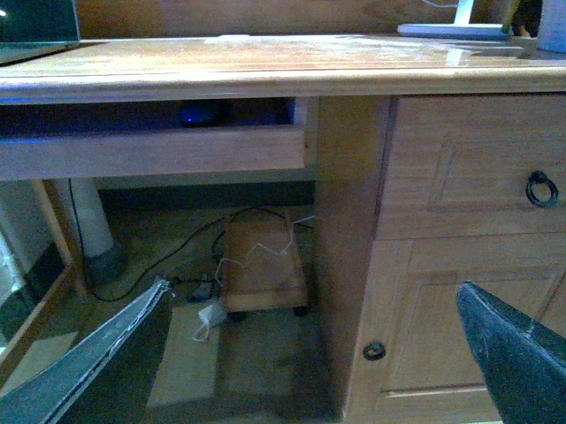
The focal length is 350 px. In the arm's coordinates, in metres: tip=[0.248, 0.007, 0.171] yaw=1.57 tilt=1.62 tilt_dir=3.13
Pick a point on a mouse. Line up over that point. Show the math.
Mouse: at (199, 114)
Going straight down, the gripper lands at: (310, 295)
Gap right in the picture ≈ -0.101 m
Gap up in the picture ≈ 0.319 m
Picture right, in the arm's axes = (cos(yaw), sin(yaw)) = (cos(1.57), sin(1.57)) = (0.001, 1.000)
Picture up, in the arm's axes = (-sin(yaw), cos(yaw)) = (-1.000, 0.001)
Move = gap right × picture right + gap up × picture up = -0.101 × (0.001, 1.000) + 0.319 × (-1.000, 0.001) = (-0.319, -0.101) m
Target = tip + move = (0.248, 0.007) + (-0.319, -0.101) = (-0.071, -0.094) m
Distance to move = √((-0.319)² + (-0.101)²) = 0.335 m
Lined up to begin with (within 0.02 m)? 0.335 ≥ 0.02, so no
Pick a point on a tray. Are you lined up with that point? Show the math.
Tray: at (151, 150)
Going straight down, the gripper lands at: (310, 295)
Gap right in the picture ≈ -0.153 m
Gap up in the picture ≈ 0.296 m
Picture right, in the arm's axes = (cos(yaw), sin(yaw)) = (cos(1.57), sin(1.57)) = (0.001, 1.000)
Picture up, in the arm's axes = (-sin(yaw), cos(yaw)) = (-1.000, 0.001)
Move = gap right × picture right + gap up × picture up = -0.153 × (0.001, 1.000) + 0.296 × (-1.000, 0.001) = (-0.296, -0.153) m
Target = tip + move = (0.248, 0.007) + (-0.296, -0.153) = (-0.048, -0.146) m
Distance to move = √((-0.296)² + (-0.153)²) = 0.333 m
Lined up (within 0.02 m)? 0.333 ≥ 0.02, so no
